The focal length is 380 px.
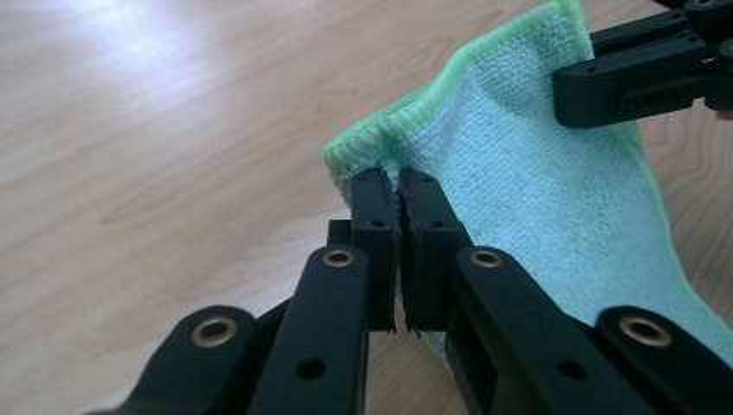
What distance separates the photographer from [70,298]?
15.1 centimetres

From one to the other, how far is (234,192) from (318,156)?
4.9 cm

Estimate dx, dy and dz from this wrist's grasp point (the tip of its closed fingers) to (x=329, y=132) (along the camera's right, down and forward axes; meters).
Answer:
(-0.026, -0.039, 0.109)

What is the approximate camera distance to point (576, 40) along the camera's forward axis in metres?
0.125

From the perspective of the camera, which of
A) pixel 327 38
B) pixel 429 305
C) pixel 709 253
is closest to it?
pixel 429 305

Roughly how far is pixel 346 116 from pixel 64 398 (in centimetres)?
18.1

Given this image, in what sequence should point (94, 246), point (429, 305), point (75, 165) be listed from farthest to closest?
point (75, 165)
point (94, 246)
point (429, 305)

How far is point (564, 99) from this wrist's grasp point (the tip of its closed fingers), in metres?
0.071

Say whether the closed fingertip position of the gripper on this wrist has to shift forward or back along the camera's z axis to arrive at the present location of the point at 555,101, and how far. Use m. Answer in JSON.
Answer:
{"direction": "forward", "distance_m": 0.022}

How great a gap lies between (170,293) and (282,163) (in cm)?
8.3

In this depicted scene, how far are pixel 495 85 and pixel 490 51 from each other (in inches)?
0.46

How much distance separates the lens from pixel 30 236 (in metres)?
0.163

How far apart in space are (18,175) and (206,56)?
4.72 inches

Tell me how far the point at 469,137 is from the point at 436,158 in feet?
0.067

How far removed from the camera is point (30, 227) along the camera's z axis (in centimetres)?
16.5

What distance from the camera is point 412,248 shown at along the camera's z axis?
82 mm

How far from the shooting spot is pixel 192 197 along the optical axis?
0.600 ft

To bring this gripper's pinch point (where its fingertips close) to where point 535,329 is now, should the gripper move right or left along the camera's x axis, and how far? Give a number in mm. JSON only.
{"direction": "right", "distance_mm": 20}

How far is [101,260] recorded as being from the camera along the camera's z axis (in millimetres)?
161

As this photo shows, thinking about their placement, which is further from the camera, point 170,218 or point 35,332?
point 170,218

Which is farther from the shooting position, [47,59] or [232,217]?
[47,59]

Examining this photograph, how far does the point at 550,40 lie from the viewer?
127 mm

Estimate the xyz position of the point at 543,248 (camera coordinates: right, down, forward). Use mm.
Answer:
(62, 14, 132)

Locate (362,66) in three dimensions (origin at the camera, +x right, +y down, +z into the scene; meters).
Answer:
(-0.003, -0.095, 0.252)

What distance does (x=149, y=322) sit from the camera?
0.493 ft

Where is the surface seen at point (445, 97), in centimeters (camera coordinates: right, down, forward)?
(2.3, -3.2, 10.9)

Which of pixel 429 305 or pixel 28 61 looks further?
pixel 28 61
